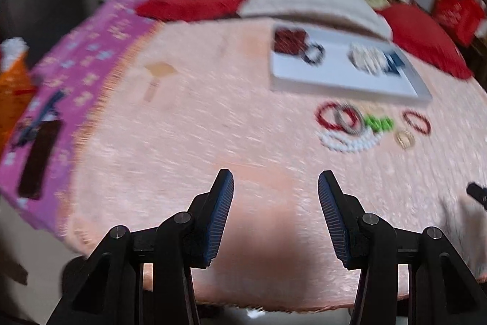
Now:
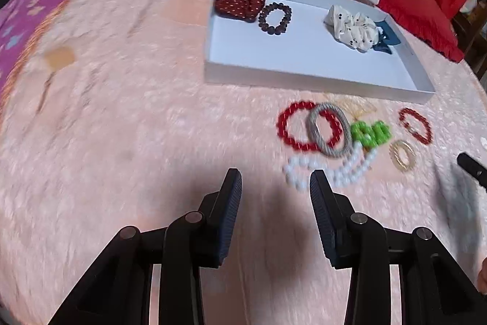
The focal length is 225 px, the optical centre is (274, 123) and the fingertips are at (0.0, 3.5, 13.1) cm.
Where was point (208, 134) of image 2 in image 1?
[274, 117]
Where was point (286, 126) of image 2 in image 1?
[321, 115]
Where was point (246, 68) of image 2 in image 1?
[297, 81]
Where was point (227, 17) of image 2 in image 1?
[281, 53]
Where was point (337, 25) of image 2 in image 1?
[356, 57]
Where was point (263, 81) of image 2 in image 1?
[307, 89]
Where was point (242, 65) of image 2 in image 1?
[294, 79]
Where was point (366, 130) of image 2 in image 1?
[375, 120]
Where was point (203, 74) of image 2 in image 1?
[269, 85]
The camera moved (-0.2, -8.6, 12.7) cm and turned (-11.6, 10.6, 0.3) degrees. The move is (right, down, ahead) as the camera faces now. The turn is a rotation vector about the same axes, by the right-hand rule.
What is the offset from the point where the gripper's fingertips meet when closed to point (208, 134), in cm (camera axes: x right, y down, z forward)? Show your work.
Match in image 1: (274, 117)
Lens distortion: small
Without the rotation = (274, 117) rotated by (11.6, -10.6, -0.3) degrees = (231, 70)
Parallax in y = 70 - 134 = -64 px
Pixels from centre = 70 - 123 = -53 px
Depth = (focal length × move down - pixels from centre × move ahead) / parallax = (225 × (-8.6) - (-53) × 12.7) / (-64) = (-1935 - (-673.1)) / (-64) = -1261.9 / (-64) = 19.7 cm
Right of the camera ≈ -6.0 cm
Down from the camera ≈ 1.0 cm
From the fingertips = (right, down, depth) - fingertips = (-6.0, 1.0, 19.7) - (0.0, 3.5, 13.1) = (-6.0, -2.5, 6.6) cm
Between the fingers? no
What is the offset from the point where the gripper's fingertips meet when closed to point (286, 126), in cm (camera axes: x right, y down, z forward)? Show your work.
Match in image 1: (321, 115)
Lens distortion: small
Without the rotation = (321, 115) rotated by (11.6, -10.6, -0.3) degrees = (279, 69)
Parallax in y = 69 - 126 = -57 px
Pixels from centre = 69 - 123 = -54 px
Depth = (focal length × move down - pixels from centre × move ahead) / parallax = (225 × (-8.6) - (-54) × 12.7) / (-57) = (-1935 - (-685.8)) / (-57) = -1249.2 / (-57) = 21.9 cm
Right of the camera = (x - centre x) × depth / focal length = (286 - 274) × 21.9 / 225 = 1.2 cm
Down from the camera = (y - centre y) × depth / focal length = (126 - 123) × 21.9 / 225 = 0.3 cm
From the fingertips = (right, down, depth) - fingertips = (1.2, 0.3, 21.9) - (0.0, 3.5, 13.1) = (1.2, -3.2, 8.8) cm
Between the fingers? no
